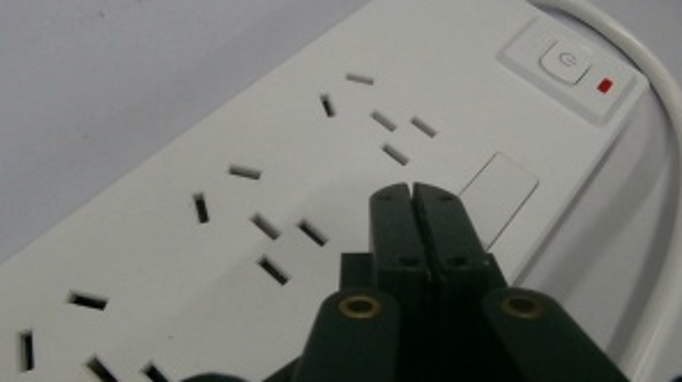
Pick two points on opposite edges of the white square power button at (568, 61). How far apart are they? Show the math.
Physical size ~ 1.2 cm
Endpoints: (551, 50), (584, 72)
Size in the image = sqrt((584 - 551)**2 + (72 - 50)**2) = 40 px
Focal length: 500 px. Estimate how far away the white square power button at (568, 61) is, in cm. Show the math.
Distance from the camera = focal length * physical size / size in the image = 500 * 1.2 / 40 = 15.0 cm
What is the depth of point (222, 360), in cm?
10.1
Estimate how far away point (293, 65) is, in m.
0.141
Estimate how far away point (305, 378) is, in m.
0.059
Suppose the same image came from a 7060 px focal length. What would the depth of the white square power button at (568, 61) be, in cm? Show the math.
Distance from the camera = focal length * physical size / size in the image = 7060 * 1.2 / 40 = 211.8 cm
